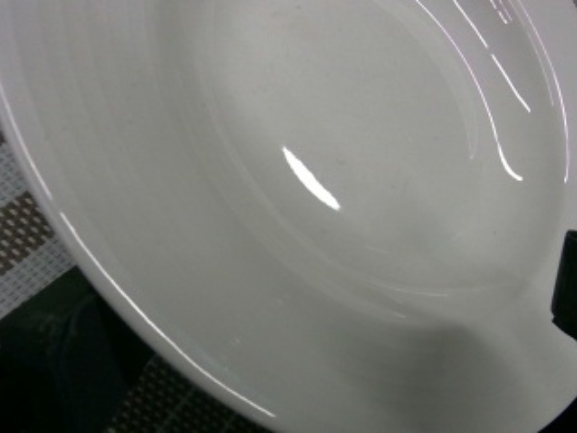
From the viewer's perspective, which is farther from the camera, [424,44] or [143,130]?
[424,44]

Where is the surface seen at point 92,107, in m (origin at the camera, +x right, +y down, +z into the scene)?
(-0.035, -0.020, 0.073)

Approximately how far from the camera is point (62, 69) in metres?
0.072

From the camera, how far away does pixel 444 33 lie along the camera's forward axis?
15.8cm

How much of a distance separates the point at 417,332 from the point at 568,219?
0.085m

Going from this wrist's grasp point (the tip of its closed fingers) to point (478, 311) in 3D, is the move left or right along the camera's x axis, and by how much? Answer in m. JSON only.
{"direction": "right", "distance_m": 0.039}

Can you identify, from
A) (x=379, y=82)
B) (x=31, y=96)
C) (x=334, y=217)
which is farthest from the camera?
(x=379, y=82)

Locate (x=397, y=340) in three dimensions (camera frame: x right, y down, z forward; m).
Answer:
(0.028, 0.031, 0.098)

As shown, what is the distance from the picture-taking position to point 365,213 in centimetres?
12.5

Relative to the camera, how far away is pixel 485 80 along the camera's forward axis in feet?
0.521

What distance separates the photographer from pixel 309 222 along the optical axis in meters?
0.115

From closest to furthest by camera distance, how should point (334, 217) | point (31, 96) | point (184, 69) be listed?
1. point (31, 96)
2. point (184, 69)
3. point (334, 217)

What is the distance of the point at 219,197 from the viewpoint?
0.282 feet

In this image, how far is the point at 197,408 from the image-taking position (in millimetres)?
97

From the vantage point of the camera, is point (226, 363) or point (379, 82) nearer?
point (226, 363)

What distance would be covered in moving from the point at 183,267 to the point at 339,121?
0.253ft

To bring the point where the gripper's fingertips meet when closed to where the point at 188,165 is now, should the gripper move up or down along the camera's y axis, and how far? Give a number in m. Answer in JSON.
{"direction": "up", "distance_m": 0.017}

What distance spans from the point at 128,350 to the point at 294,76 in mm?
92

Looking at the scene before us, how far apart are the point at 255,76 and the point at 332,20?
4.1 cm

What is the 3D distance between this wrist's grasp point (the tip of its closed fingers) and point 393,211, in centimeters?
2.7

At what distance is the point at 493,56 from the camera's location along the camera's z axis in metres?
0.159

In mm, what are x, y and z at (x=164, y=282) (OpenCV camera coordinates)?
(-21, 12, 71)

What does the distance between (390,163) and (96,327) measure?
0.104m

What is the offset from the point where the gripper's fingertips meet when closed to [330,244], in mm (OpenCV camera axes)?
(-7, 2, 4)

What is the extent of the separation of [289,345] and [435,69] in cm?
12.9

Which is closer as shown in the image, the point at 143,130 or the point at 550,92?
the point at 143,130

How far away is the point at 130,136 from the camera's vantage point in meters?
0.077
